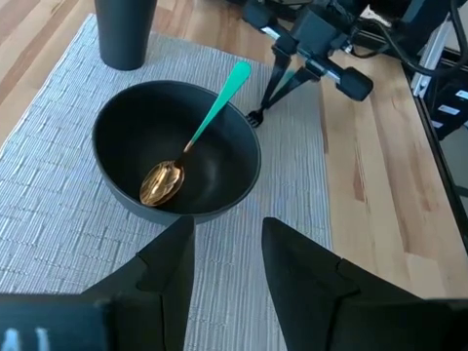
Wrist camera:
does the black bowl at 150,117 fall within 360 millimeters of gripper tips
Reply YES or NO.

YES

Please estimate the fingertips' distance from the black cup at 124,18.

about 335 millimeters

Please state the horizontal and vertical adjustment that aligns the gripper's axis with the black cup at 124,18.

104 millimeters left, then 105 millimeters up

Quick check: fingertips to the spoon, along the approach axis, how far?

about 195 millimeters

